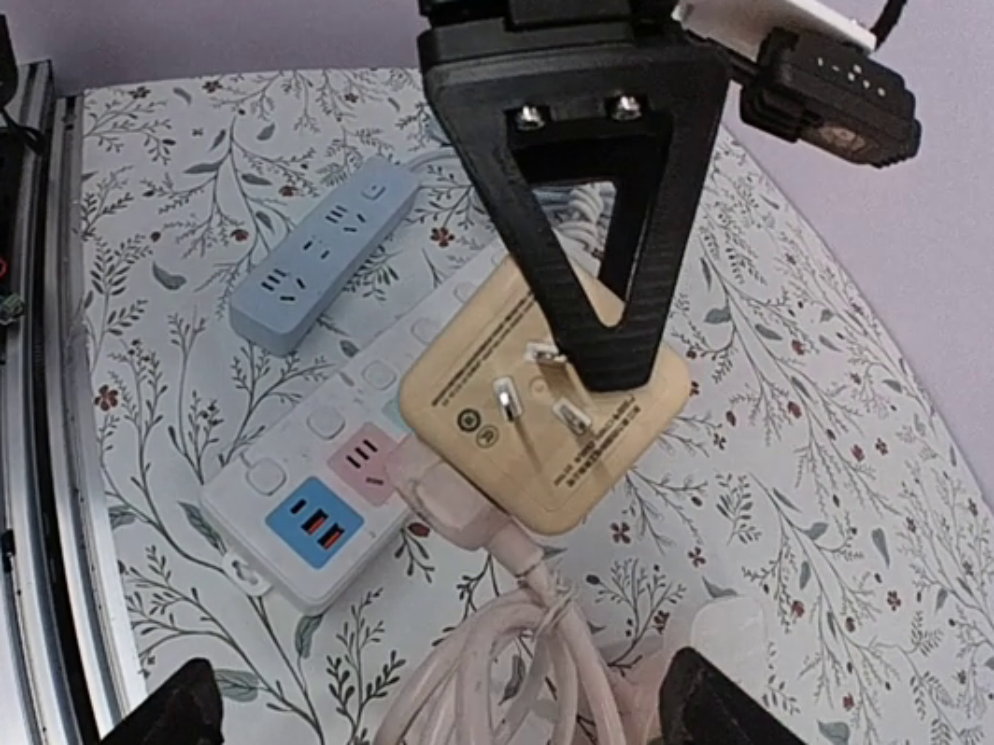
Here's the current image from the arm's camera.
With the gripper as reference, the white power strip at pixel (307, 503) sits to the left.
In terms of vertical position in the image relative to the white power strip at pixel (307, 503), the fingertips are further down.
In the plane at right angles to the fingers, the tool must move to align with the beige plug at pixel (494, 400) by 14 mm right and 18 mm up.
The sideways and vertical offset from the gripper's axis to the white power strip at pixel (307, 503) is 58 mm left and 90 mm down.
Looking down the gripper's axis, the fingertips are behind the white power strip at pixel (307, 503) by 170 mm.
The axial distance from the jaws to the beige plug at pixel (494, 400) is 68 mm.
